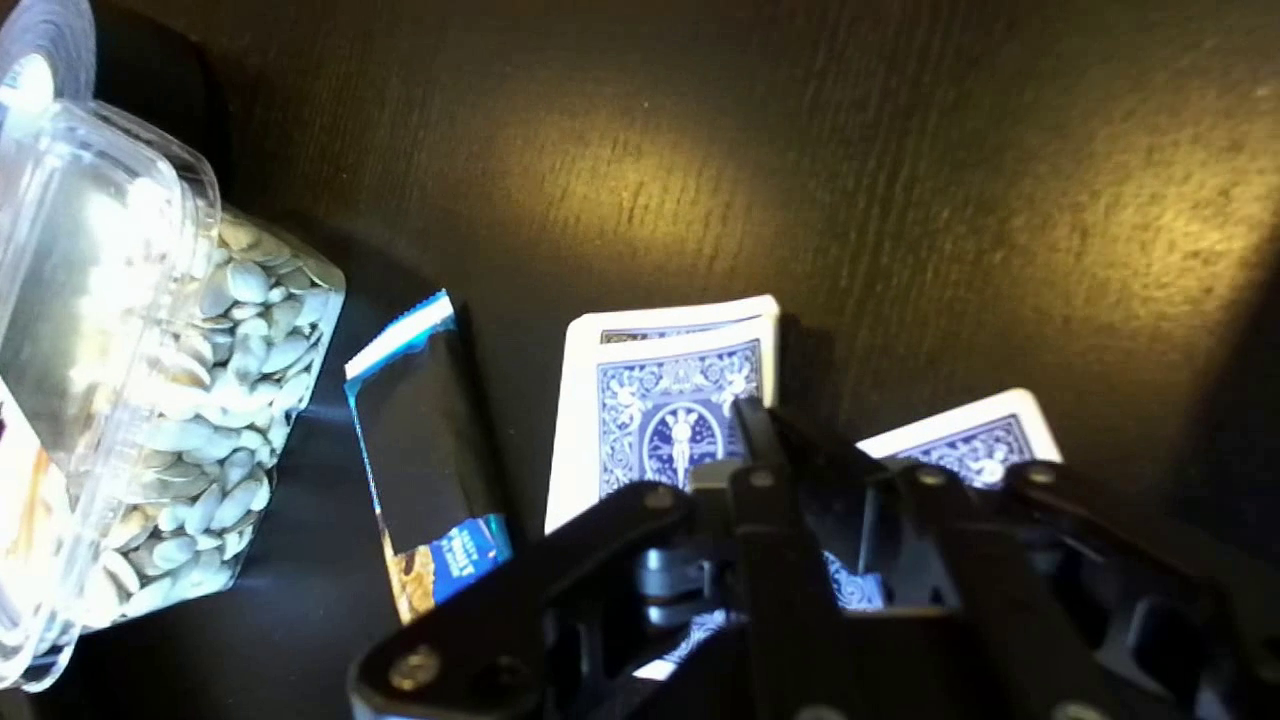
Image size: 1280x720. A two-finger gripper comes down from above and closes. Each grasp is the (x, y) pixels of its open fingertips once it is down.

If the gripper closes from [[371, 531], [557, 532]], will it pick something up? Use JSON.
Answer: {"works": true}

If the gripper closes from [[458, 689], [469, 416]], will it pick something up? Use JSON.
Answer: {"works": false, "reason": "finger_hits_object"}

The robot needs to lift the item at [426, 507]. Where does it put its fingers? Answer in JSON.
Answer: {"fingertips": [[366, 488], [516, 396]]}

